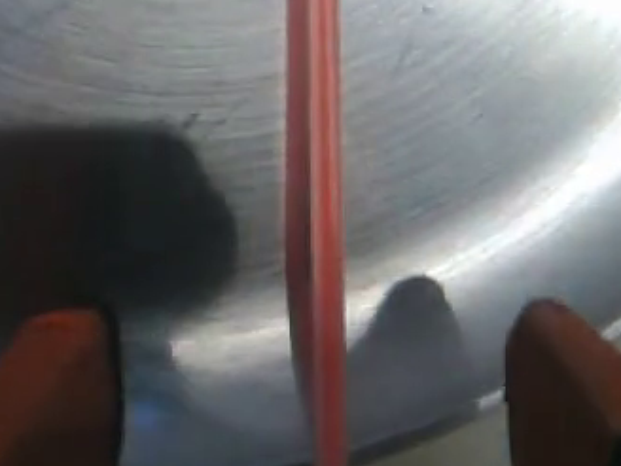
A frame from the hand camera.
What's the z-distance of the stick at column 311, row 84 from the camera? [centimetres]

14.4 cm.

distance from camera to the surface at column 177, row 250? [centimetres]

Close to 14.9 cm.

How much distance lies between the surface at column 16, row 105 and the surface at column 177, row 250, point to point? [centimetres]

roughly 3.3 cm

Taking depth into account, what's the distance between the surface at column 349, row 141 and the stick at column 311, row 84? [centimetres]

1.2 cm

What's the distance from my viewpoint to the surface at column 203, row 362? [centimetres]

Looks like 15.2 cm.

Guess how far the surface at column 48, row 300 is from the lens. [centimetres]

About 14.6 cm from the camera.

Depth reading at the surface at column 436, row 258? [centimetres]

Around 15.7 cm.

